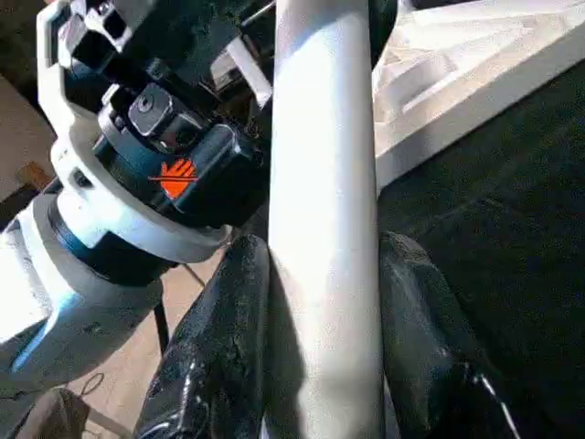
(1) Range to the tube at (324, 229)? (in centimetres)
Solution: 8.9 centimetres.
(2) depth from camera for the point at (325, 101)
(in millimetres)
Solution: 99 millimetres.
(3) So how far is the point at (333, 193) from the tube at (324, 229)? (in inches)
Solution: 0.4 inches.
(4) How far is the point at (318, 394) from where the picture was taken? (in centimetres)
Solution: 7.8 centimetres.
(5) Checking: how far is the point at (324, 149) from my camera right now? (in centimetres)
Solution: 9.5 centimetres.
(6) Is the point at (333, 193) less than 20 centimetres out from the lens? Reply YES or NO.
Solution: YES.
